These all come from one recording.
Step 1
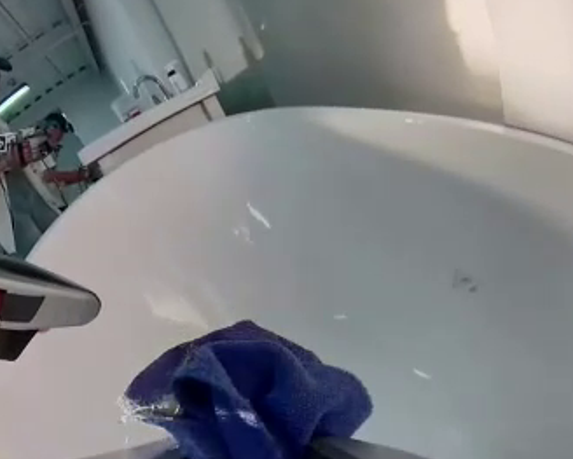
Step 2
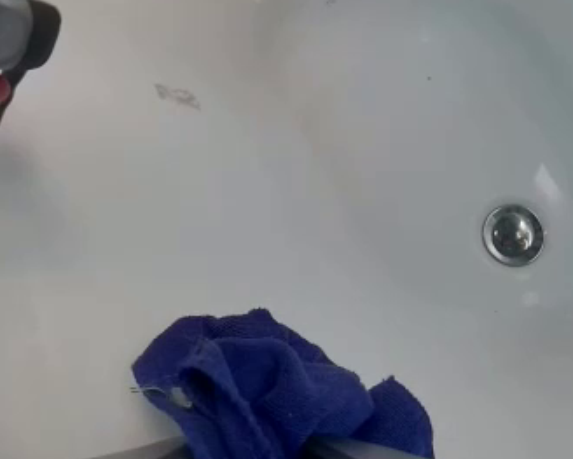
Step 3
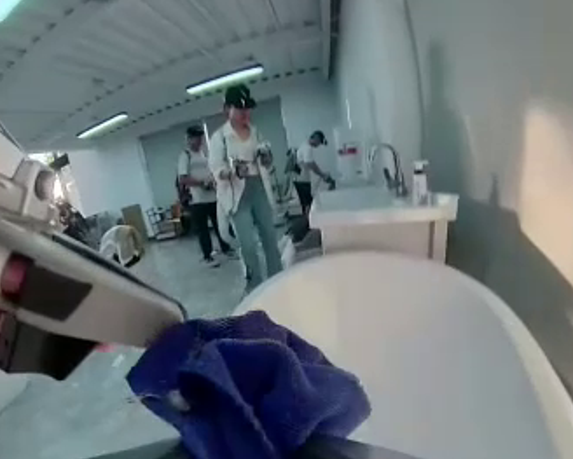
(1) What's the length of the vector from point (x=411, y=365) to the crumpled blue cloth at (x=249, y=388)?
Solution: 75.2 cm
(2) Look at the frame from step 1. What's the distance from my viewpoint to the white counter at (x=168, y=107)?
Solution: 80.8 cm
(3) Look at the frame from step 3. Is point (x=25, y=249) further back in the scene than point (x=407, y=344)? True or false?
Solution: false
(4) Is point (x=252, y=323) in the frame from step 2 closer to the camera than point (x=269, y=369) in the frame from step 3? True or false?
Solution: false
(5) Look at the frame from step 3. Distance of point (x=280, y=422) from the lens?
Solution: 7.2 cm
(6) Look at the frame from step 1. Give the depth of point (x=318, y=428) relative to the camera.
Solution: 7.7 cm
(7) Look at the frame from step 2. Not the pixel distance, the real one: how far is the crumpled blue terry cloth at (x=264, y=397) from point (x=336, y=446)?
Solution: 3.2 cm
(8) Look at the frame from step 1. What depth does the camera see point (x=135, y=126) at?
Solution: 77.2 cm
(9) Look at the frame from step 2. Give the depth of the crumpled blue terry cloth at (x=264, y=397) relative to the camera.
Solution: 8.3 cm
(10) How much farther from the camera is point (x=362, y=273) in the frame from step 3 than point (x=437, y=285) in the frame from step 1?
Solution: 37.4 cm
